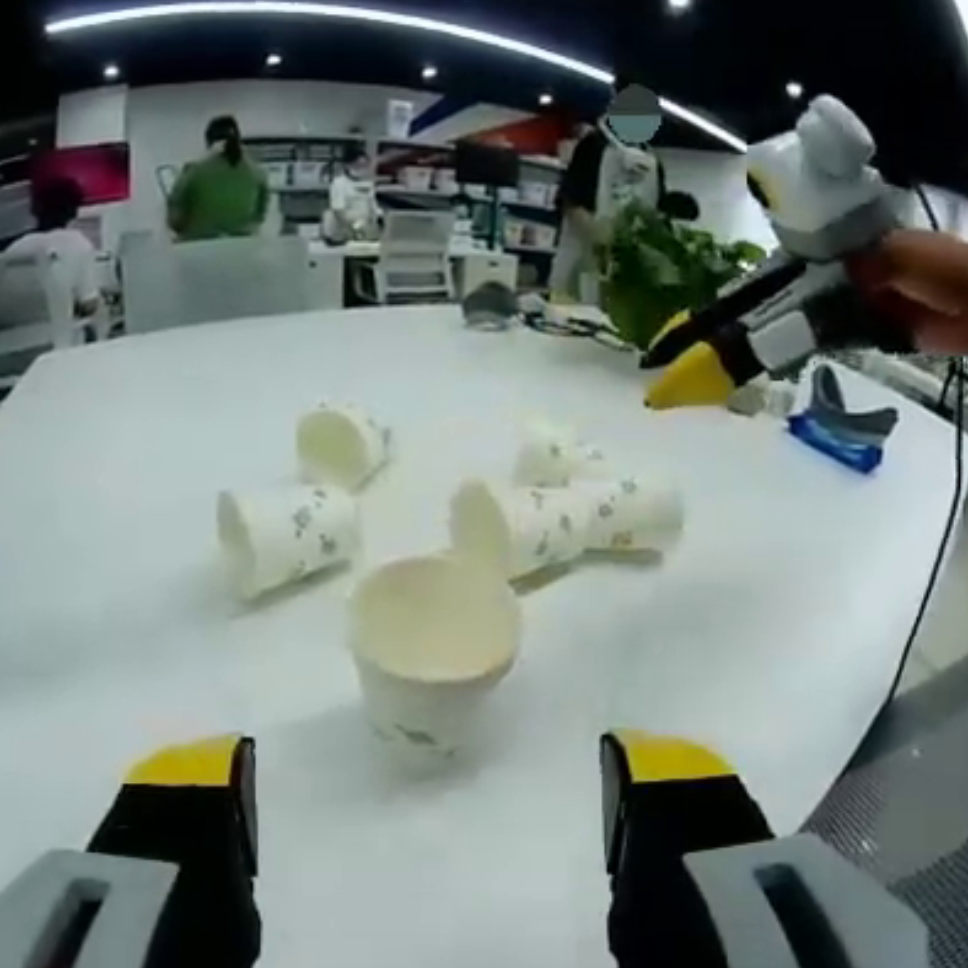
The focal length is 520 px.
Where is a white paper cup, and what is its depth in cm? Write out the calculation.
Position in the image: (283, 534)
Endpoints: (283, 488), (294, 581)
Span in pixels = √((294 − 283)² + (581 − 488)²) = 94 px
Physical span ≈ 6.0 cm
Distance from the camera = focal length × physical span / span in pixels = 520 × 6.0 / 94 = 33.2 cm
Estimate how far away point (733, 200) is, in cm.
453.1
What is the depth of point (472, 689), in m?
0.186
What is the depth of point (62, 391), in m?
0.671
